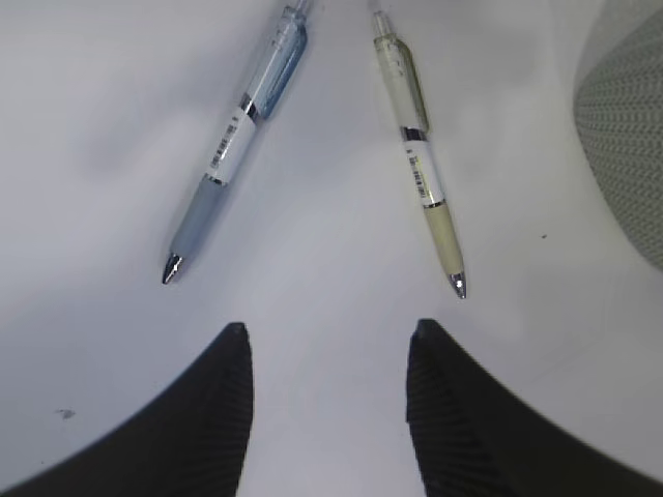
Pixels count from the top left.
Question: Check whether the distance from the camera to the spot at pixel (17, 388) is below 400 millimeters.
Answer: yes

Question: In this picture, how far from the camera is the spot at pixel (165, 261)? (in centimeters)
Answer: roughly 24.4 centimeters

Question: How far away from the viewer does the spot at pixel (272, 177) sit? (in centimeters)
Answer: roughly 24.7 centimeters

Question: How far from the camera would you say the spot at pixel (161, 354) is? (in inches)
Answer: roughly 9.9 inches

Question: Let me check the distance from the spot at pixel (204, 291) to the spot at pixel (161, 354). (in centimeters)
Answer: roughly 3.8 centimeters

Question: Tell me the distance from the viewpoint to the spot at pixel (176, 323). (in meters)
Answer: roughly 0.251 meters

